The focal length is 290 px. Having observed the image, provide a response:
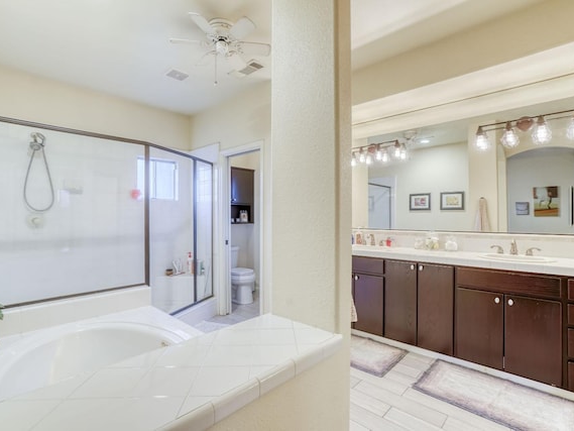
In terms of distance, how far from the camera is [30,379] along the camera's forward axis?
5.77 ft

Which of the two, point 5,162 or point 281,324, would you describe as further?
point 5,162

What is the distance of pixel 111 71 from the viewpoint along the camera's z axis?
298cm

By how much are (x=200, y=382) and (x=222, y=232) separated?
3.17 m

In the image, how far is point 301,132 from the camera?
1.07 m

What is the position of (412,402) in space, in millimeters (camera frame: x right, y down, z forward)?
(827, 1234, 1953)

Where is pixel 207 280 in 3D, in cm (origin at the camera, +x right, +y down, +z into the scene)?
(-107, 87, 396)

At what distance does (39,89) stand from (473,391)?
475 centimetres

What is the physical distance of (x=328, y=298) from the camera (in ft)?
3.25

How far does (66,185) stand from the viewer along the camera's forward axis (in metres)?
3.02

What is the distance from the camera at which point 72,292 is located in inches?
107

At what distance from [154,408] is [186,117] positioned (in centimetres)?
429

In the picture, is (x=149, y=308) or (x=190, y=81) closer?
(x=149, y=308)

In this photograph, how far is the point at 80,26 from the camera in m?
2.29

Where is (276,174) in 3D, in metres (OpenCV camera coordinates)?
(-0.04, -0.16, 1.15)

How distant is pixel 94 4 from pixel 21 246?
87.9 inches

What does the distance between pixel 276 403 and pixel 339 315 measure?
328mm

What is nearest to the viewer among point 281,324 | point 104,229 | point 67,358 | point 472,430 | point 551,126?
point 281,324

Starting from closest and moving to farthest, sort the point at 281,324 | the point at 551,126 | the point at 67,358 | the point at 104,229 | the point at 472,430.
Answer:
the point at 281,324 < the point at 472,430 < the point at 67,358 < the point at 551,126 < the point at 104,229

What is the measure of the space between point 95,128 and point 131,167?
0.71 metres

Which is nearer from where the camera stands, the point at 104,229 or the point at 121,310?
the point at 121,310

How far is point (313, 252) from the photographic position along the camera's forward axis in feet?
3.36

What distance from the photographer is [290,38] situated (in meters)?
1.11
